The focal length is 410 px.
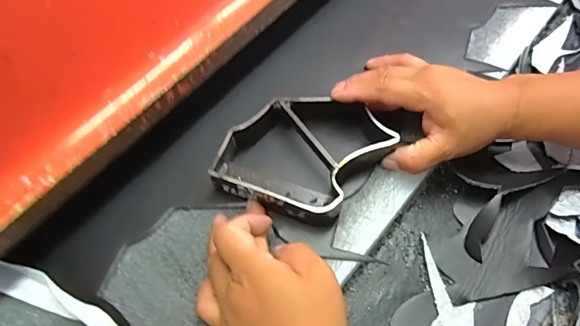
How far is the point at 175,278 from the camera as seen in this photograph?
1.091ft

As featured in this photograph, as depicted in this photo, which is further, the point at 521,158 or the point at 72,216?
the point at 521,158

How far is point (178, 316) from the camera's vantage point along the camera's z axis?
319mm

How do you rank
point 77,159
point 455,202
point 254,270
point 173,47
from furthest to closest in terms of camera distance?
point 455,202 → point 173,47 → point 77,159 → point 254,270

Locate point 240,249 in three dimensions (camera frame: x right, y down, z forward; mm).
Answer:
(-32, 57, 277)

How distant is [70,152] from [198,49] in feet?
0.405

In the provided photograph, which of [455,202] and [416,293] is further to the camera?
[455,202]

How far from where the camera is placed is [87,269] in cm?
33.5

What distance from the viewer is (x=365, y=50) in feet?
1.413

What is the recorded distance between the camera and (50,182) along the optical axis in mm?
301

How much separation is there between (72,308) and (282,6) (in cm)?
30.3

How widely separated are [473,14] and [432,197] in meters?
0.214

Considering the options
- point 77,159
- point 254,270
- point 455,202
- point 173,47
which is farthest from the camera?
point 455,202

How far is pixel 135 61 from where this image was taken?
12.88 inches

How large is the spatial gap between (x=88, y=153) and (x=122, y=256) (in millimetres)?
88

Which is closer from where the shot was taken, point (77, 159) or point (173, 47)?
point (77, 159)

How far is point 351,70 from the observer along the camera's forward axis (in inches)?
16.55

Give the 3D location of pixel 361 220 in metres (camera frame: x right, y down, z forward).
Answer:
(0.061, 0.048, 0.344)

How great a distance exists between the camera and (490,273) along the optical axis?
340 mm

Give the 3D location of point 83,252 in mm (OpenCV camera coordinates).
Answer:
(-163, 72, 341)

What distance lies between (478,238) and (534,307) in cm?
6.8

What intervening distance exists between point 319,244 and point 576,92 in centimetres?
23.5

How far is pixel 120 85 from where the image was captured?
0.328 m
